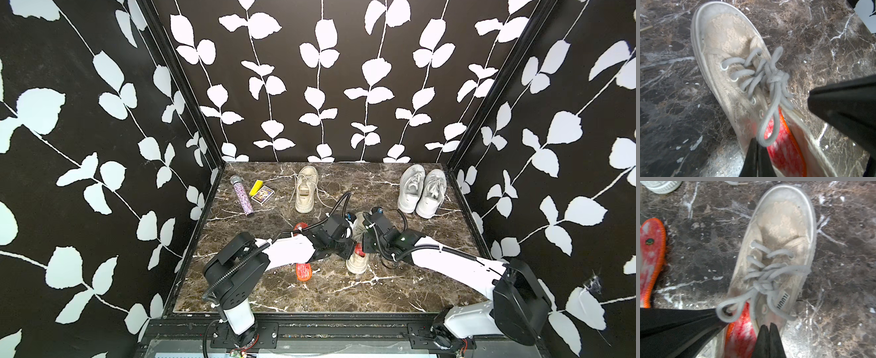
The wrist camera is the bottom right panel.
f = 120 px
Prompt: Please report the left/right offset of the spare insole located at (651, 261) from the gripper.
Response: Left 20.6 cm.

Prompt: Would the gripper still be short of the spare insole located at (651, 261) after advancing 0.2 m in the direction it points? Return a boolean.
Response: False

